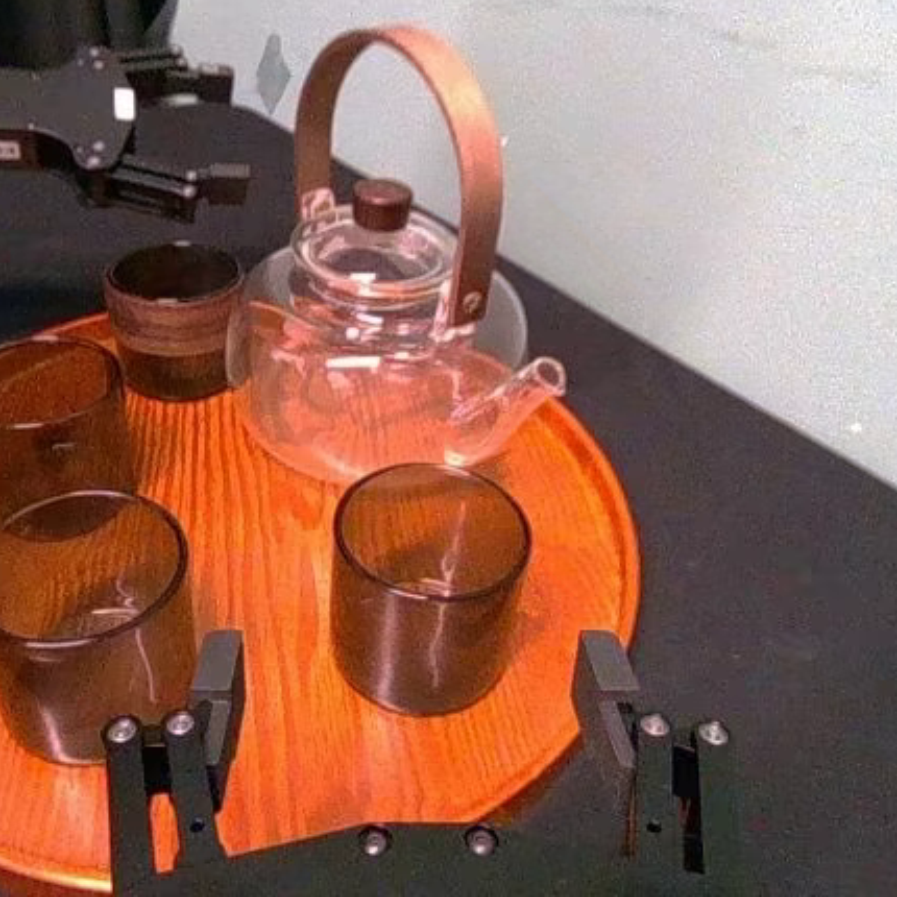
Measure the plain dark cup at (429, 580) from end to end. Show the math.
Physical size ≈ 8.5 cm
Endpoints: (423, 715), (435, 467)
Size in the image = √((435 − 423)² + (715 − 467)²) = 248 px
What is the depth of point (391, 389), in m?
0.340
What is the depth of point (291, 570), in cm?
33.1
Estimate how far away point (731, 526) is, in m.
0.374
